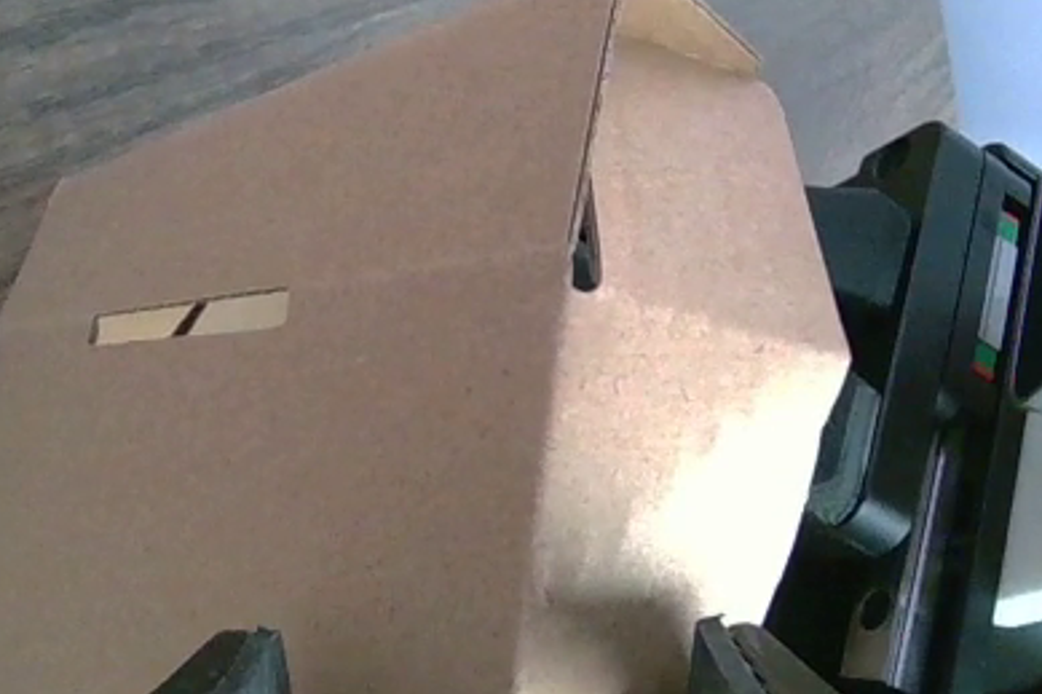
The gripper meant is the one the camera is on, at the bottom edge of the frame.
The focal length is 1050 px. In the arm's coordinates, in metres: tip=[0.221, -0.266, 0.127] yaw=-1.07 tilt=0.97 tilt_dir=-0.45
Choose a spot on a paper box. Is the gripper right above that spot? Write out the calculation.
Paper box: at (325, 389)
Where the gripper would land: (488, 689)
Gap right in the picture ≈ 0.000 m
Gap up in the picture ≈ 0.026 m
Picture right, in the arm's axes = (cos(yaw), sin(yaw)) = (cos(-1.07), sin(-1.07)) = (0.480, -0.877)
Picture up, in the arm's axes = (-sin(yaw), cos(yaw)) = (0.877, 0.480)
Move = gap right × picture right + gap up × picture up = 0.000 × (0.480, -0.877) + 0.026 × (0.877, 0.480) = (0.023, 0.012) m
Target = tip + move = (0.221, -0.266) + (0.023, 0.012) = (0.244, -0.254) m
Distance to move = √(0.023² + 0.012²) = 0.026 m
Lined up (within 0.02 m)? 0.026 ≥ 0.02, so no
